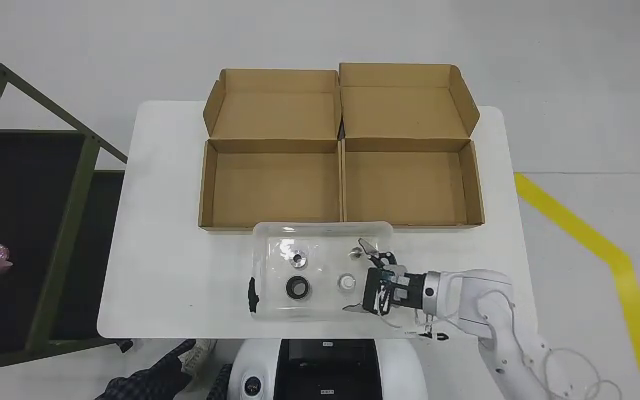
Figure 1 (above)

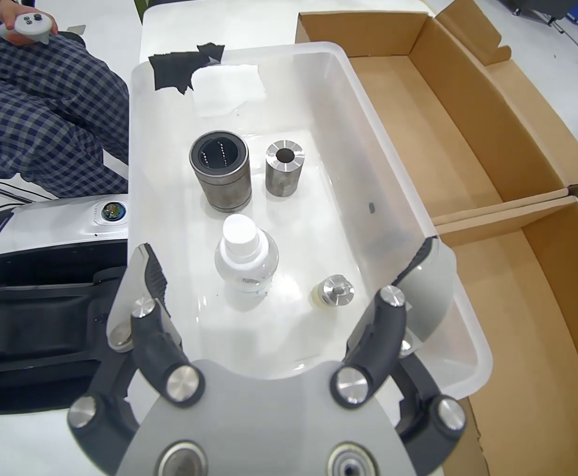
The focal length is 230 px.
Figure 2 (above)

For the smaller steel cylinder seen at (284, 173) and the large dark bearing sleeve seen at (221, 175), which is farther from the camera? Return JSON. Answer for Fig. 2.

{"answer": "smaller steel cylinder"}

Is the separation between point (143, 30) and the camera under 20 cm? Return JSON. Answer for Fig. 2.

{"answer": false}

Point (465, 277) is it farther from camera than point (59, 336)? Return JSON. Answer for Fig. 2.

{"answer": false}

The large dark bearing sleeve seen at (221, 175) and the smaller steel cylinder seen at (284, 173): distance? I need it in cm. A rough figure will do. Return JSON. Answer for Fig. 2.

{"answer_cm": 6}

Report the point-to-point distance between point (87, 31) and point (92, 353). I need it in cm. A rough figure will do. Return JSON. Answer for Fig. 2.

{"answer_cm": 192}

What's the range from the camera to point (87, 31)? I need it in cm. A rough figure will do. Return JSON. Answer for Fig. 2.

{"answer_cm": 117}

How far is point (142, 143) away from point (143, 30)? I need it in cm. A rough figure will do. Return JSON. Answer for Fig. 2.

{"answer_cm": 37}

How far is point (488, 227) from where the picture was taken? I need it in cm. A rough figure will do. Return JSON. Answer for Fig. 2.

{"answer_cm": 21}

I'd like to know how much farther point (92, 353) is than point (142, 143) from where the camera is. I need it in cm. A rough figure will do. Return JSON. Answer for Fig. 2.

{"answer_cm": 28}

